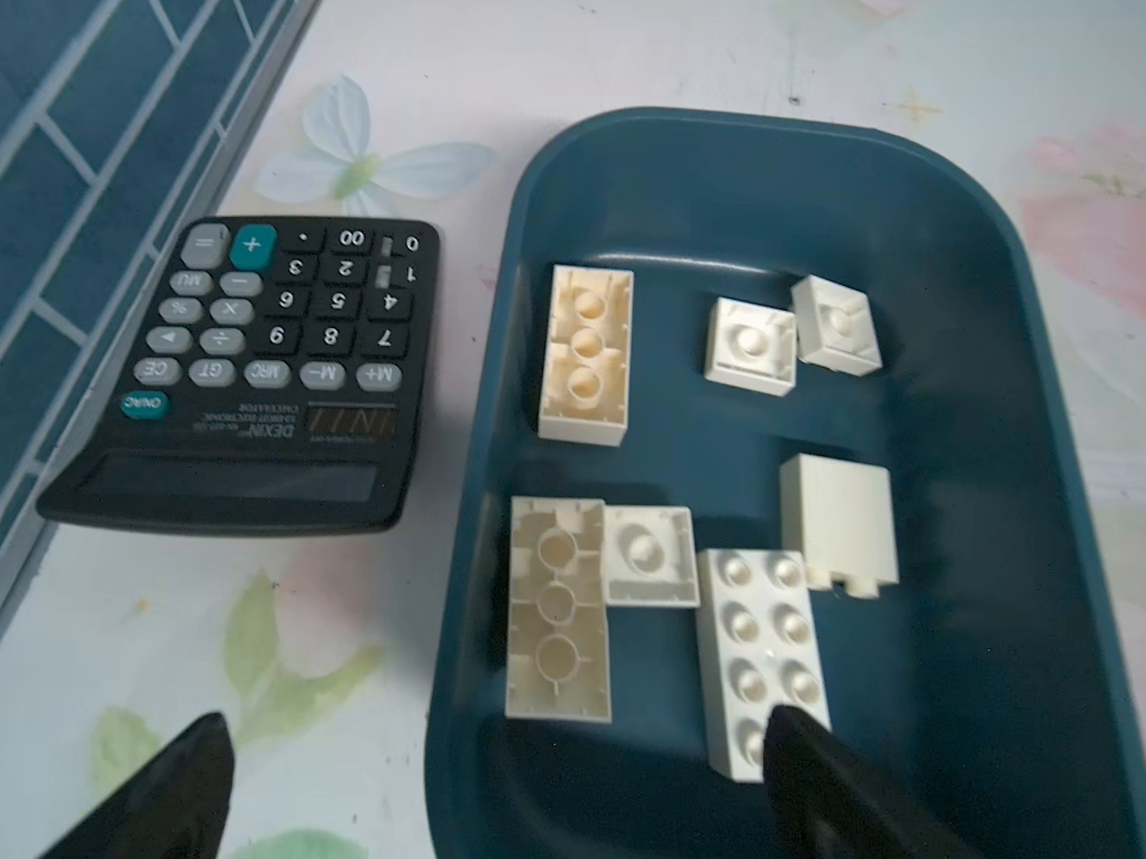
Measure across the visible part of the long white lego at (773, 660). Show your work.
True span: about 3.6 cm
Edges: (701, 669), (819, 656)
Span in pixels = sqrt((819 - 701)^2 + (669 - 656)^2) = 119 px
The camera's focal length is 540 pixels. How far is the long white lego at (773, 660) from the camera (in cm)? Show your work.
Distance from the camera = focal length * true span / span in pixels = 540 * 3.6 / 119 = 16.3 cm
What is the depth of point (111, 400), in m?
0.203
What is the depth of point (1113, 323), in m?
0.240
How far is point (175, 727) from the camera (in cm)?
18.5
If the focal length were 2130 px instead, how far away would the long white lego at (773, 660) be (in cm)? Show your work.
Distance from the camera = focal length * true span / span in pixels = 2130 * 3.6 / 119 = 64.4 cm
